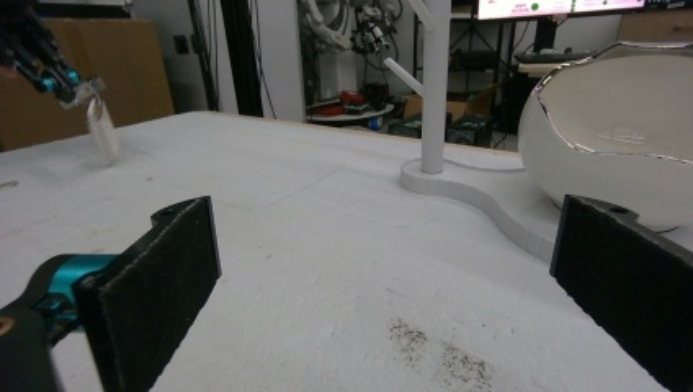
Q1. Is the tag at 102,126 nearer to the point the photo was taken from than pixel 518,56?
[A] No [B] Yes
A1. B

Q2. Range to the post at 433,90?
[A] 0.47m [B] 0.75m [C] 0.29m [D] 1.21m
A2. C

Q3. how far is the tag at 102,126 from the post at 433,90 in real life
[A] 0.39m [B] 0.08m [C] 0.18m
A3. A

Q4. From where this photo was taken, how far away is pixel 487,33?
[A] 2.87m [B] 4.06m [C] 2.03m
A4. A

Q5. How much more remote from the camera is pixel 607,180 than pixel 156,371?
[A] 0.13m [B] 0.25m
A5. A

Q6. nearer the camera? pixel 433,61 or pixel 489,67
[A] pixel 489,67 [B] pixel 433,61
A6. B

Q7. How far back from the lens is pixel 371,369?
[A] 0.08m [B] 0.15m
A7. B

